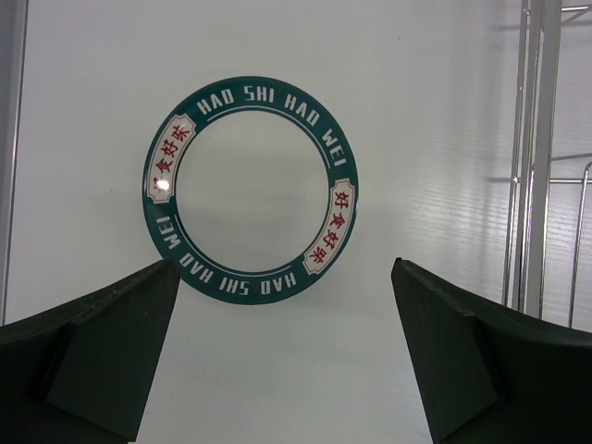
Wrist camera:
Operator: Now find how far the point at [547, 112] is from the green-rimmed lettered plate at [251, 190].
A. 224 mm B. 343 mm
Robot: A.
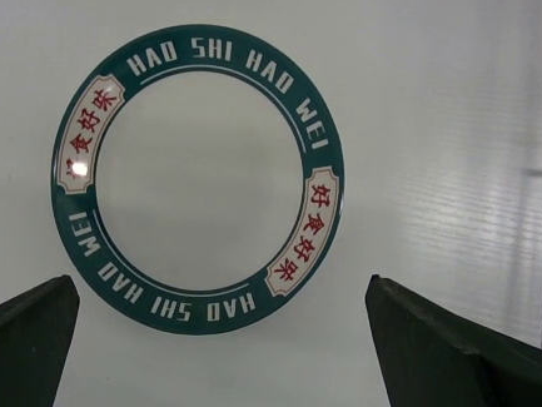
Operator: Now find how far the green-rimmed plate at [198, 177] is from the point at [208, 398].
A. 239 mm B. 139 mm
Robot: B.
